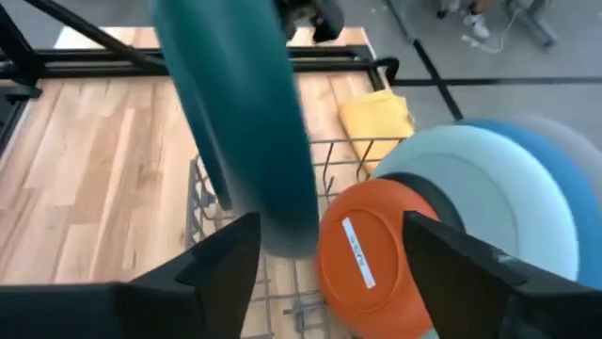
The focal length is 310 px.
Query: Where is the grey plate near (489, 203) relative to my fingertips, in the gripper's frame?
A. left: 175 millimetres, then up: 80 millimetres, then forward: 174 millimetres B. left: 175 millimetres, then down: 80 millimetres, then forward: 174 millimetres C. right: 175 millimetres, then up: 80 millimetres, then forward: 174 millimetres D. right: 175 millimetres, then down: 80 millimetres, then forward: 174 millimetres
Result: D
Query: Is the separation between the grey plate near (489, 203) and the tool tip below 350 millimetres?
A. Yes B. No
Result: A
